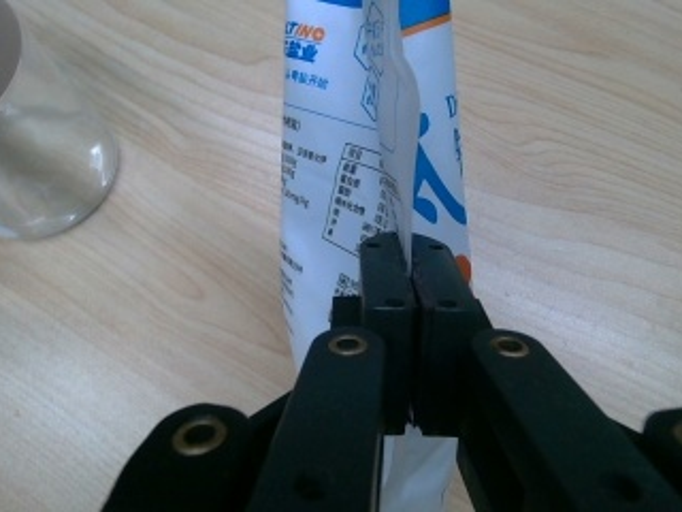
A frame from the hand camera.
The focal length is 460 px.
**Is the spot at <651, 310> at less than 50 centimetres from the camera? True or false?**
true

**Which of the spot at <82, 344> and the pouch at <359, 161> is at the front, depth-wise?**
Going with the pouch at <359, 161>.

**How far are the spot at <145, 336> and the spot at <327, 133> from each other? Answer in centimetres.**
Roughly 14.1 centimetres.

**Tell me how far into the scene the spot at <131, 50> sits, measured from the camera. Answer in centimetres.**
It's 26.7 centimetres away.

